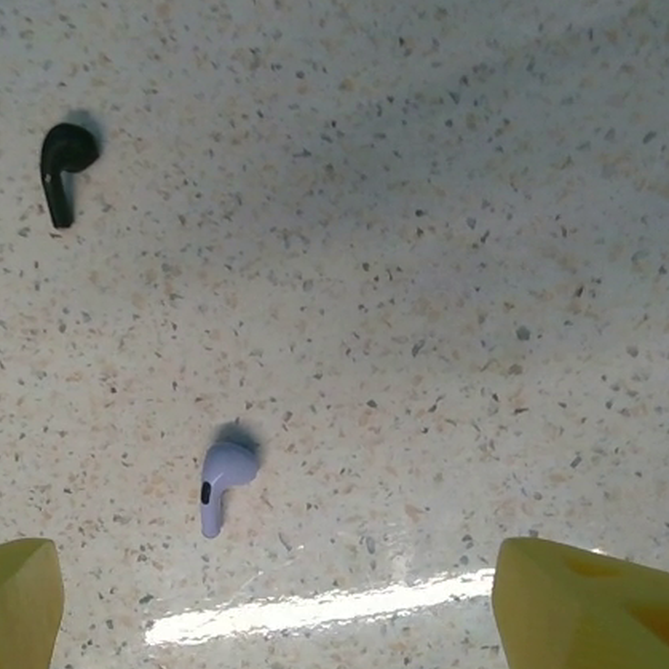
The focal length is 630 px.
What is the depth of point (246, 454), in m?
0.188
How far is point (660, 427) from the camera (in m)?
0.166
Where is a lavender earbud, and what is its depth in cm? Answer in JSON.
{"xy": [230, 467], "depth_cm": 18.7}
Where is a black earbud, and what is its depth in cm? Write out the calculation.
Pixel: (71, 147)
Opposite edges: (48, 207), (79, 127)
Size in pixels = sqrt((79 - 48)^2 + (207 - 127)^2) = 86 px
Physical size: about 2.7 cm
Depth = focal length * physical size / size in pixels = 630 * 2.7 / 86 = 19.8 cm
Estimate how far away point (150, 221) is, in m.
0.197
